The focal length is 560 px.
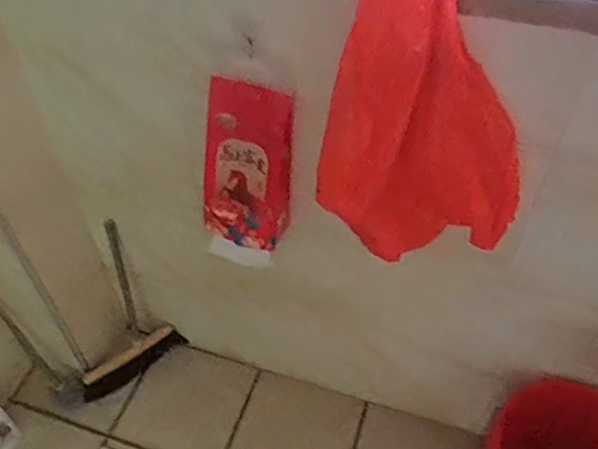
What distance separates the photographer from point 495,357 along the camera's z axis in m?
1.202

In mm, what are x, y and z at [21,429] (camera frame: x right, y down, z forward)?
(-693, 510, 1401)

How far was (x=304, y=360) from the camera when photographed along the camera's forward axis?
1.481 metres

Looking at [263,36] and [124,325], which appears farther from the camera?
[124,325]

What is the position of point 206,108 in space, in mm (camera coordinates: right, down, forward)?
(-160, -200, 969)

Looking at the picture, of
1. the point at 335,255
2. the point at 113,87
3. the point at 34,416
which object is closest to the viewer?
the point at 113,87

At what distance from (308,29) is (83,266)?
0.939 meters

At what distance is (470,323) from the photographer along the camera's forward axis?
45.26 inches

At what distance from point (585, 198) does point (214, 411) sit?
1056mm

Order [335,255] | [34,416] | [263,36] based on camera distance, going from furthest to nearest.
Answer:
1. [34,416]
2. [335,255]
3. [263,36]

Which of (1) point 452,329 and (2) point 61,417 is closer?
(1) point 452,329

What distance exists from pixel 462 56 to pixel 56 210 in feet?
3.374

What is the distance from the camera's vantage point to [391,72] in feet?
2.307

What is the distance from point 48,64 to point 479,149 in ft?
2.640

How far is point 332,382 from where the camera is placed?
149.6 cm

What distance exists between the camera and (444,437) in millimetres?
1438

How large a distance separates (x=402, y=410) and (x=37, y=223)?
103.4cm

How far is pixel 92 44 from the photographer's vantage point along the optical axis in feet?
3.271

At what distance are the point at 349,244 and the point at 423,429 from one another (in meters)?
0.641

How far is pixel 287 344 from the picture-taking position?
1.456 meters

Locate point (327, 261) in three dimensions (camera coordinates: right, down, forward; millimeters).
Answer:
(59, 77, 1172)

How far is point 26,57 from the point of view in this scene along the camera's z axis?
1.059 metres

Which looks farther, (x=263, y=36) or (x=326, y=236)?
(x=326, y=236)
